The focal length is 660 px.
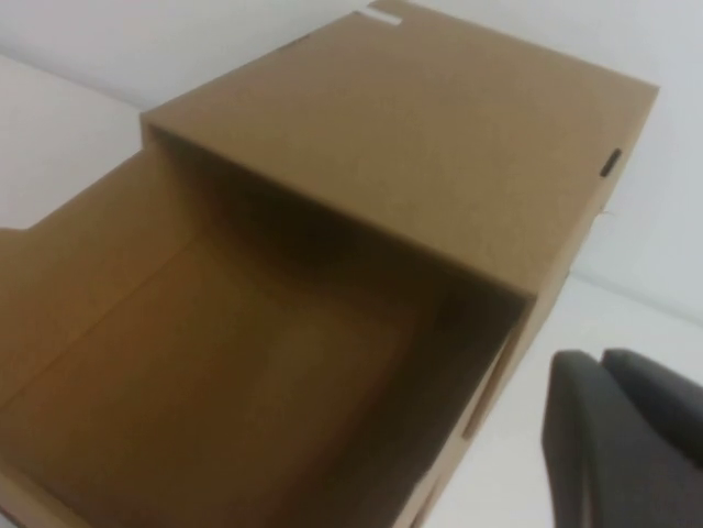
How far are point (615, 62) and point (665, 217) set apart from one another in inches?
7.32

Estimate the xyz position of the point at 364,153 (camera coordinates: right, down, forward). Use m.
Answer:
(0.015, -0.082, 0.461)

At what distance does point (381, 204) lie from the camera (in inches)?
16.56

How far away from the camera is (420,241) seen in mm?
398

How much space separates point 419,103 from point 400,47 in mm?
101

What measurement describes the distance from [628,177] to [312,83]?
37.9cm

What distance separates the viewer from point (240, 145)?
0.45 metres

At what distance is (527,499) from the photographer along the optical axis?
60.0 centimetres

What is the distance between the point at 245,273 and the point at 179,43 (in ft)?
1.37

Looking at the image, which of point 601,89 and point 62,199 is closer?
point 601,89

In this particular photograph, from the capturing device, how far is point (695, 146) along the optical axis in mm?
661

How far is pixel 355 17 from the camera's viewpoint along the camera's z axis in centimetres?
63.7

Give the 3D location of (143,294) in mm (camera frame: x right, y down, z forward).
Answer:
(-166, 19, 555)

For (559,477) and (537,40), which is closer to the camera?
(559,477)

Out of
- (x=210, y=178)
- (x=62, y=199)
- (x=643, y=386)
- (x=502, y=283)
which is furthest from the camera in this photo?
(x=62, y=199)

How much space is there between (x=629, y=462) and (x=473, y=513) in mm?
549

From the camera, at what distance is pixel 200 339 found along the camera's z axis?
54.2 centimetres

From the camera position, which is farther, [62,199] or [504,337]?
[62,199]

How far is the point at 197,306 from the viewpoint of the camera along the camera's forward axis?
55.9 centimetres

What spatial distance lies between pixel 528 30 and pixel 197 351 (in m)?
0.44

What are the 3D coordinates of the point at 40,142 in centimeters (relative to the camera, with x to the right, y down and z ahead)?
(-39.5, -16.8, 87.4)

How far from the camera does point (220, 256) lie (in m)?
0.59

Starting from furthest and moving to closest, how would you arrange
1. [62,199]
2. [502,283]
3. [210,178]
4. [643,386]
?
[62,199] → [210,178] → [502,283] → [643,386]
